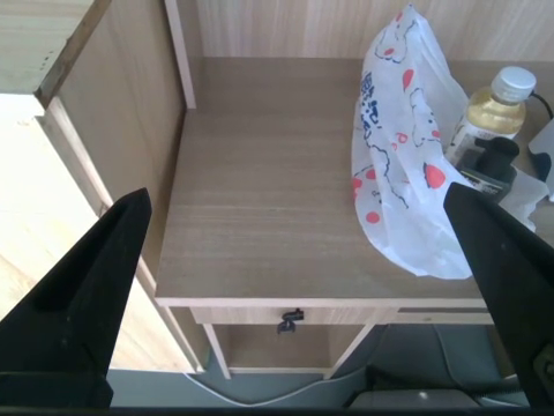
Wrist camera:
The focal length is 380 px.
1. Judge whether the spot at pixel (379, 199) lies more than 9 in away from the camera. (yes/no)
Yes.
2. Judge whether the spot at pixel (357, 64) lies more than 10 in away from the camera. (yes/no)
Yes.
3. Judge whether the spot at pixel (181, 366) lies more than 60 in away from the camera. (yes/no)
No.
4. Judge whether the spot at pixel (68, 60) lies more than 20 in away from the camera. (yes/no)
No.
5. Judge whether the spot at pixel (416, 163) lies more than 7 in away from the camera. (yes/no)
Yes.
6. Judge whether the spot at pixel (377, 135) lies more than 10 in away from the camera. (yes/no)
Yes.
